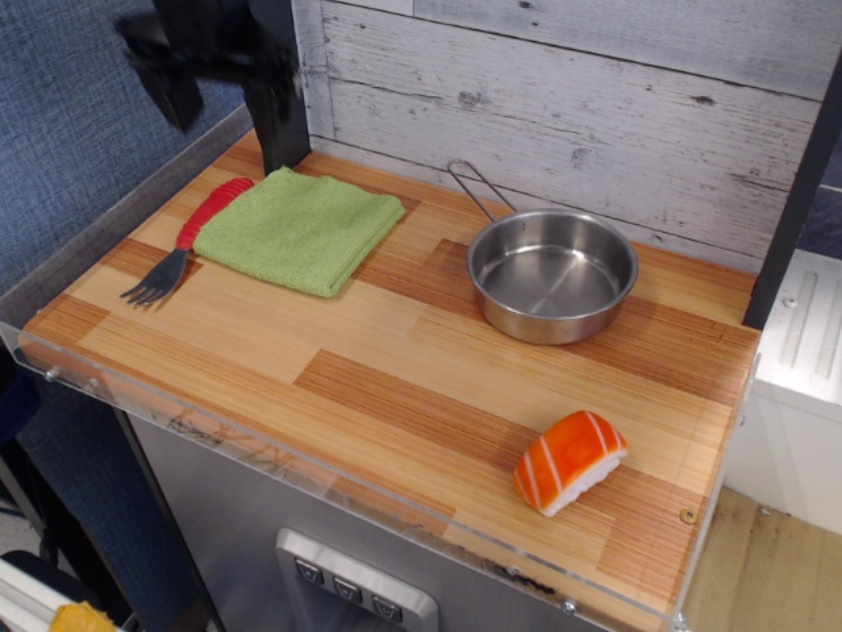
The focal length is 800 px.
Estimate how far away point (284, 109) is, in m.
0.462
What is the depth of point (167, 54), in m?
0.437
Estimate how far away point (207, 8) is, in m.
0.391
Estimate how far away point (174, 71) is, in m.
0.439
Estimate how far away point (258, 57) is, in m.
0.407
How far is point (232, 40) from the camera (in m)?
0.413
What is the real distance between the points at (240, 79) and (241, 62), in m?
0.010
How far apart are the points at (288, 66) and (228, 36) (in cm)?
3.5
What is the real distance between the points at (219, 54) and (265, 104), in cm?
3.4
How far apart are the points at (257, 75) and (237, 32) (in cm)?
2.4
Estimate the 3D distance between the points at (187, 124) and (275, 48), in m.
0.093
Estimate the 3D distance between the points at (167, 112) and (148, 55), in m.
0.036
